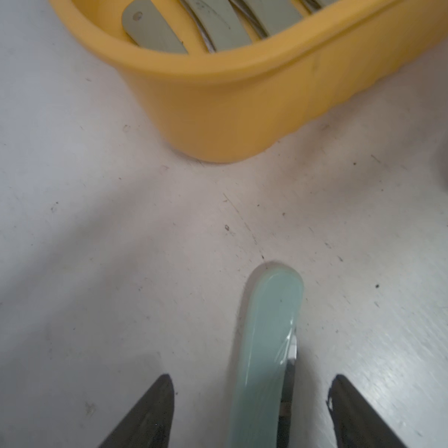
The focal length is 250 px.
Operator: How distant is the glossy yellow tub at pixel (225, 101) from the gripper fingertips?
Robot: 9 centimetres
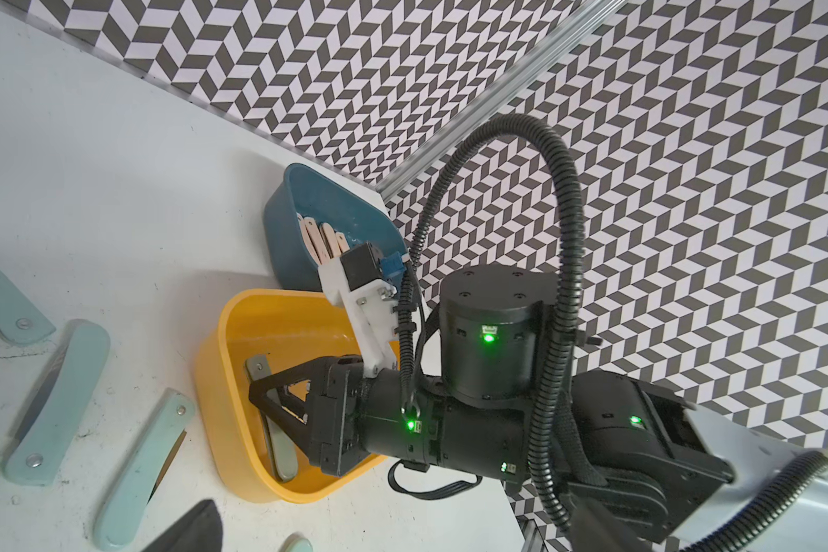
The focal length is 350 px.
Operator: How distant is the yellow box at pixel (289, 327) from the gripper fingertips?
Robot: 31 centimetres
